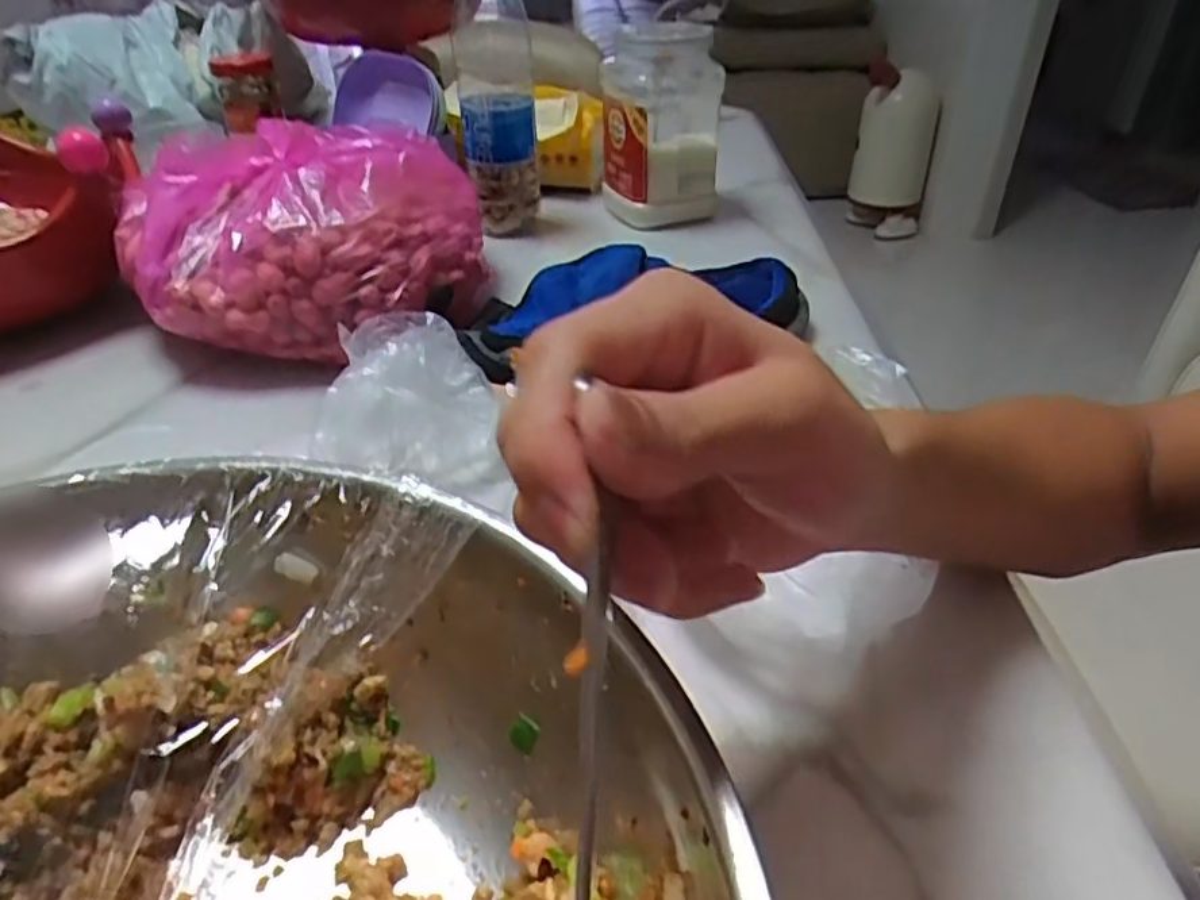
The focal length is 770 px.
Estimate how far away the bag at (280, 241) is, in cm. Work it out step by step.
Endpoints: (115, 232), (490, 265)
Actual size ≈ 25.7 cm
Apparent size = √((490 - 115)² + (265 - 232)²) = 376 px
Depth = focal length × actual size / apparent size = 770 × 25.7 / 376 = 52.6 cm
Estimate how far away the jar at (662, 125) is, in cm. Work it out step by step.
Endpoints: (662, 22), (662, 227)
Actual size ≈ 18.0 cm
Apparent size = 227 - 22 = 205 px
Depth = focal length × actual size / apparent size = 770 × 18.0 / 205 = 67.6 cm
